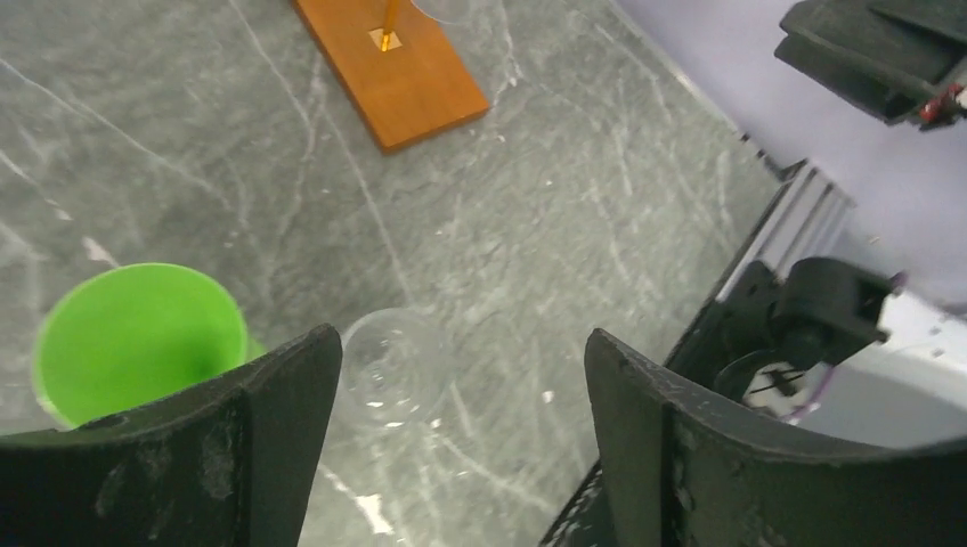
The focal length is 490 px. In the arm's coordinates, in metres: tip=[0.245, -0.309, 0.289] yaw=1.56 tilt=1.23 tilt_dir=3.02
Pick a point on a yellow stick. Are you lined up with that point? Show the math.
Yellow stick: pixel (391, 27)
Going straight down, the gripper lands at: (371, 400)
Error right in the image: about -0.013 m, after correcting for the viewing angle (in raw pixels, the point is right of the landing spot)
Error up in the image: about 0.343 m
Image right, in the arm's axes = (cos(yaw), sin(yaw)) = (cos(1.56), sin(1.56)) = (0.011, 1.000)
Image up, in the arm's axes = (-sin(yaw), cos(yaw)) = (-1.000, 0.011)
Move = error right * image right + error up * image up = -0.013 * (0.011, 1.000) + 0.343 * (-1.000, 0.011) = (-0.343, -0.009) m
New position = tip + move = (0.245, -0.309) + (-0.343, -0.009) = (-0.098, -0.318) m
Length of the move = sqrt((-0.343)^2 + (-0.009)^2) = 0.343 m
Lined up (within 0.02 m)? 0.343 >= 0.02, so no
